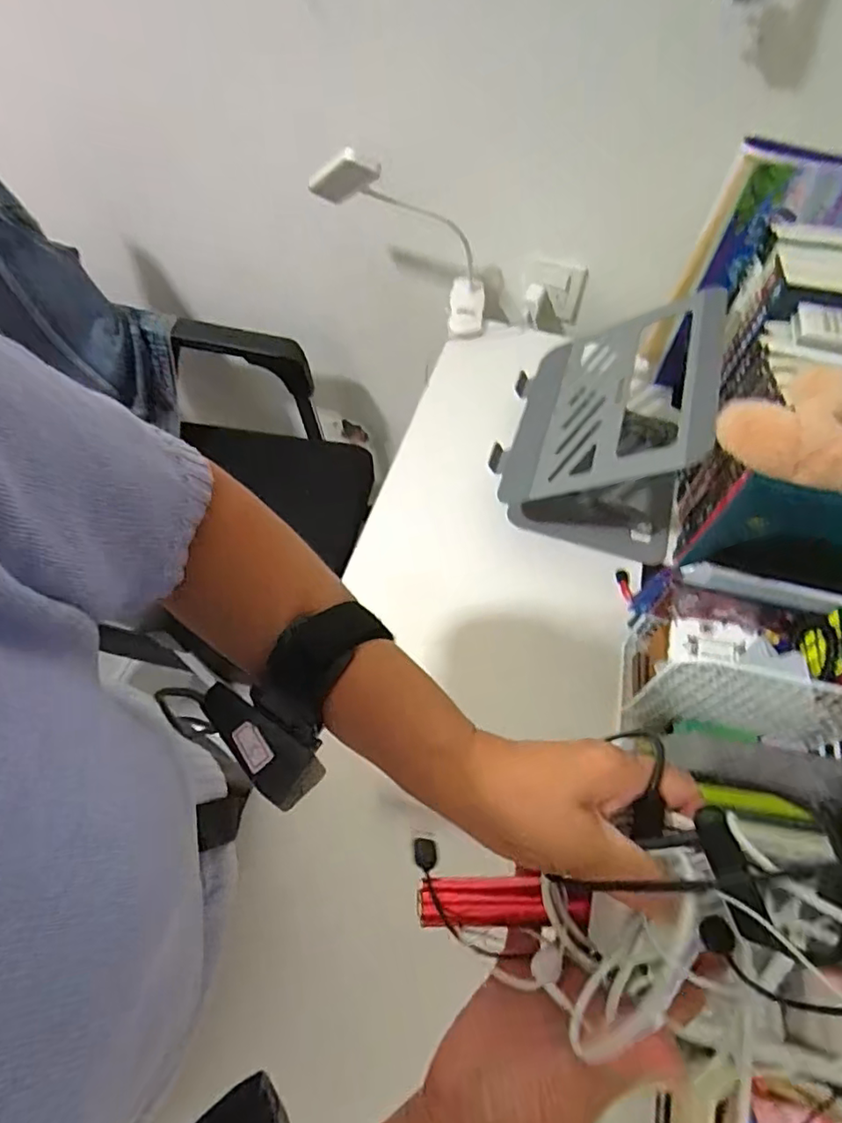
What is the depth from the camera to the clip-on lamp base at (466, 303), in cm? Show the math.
Edge pixels: (466, 277), (462, 339)
Physical size across the line of sight ≈ 9.4 cm
Size in the image = √((466 - 462)² + (339 - 277)²) = 62 px
Focal length ≈ 590 px
Distance from the camera = focal length × physical size / size in the image = 590 × 9.4 / 62 = 89.5 cm
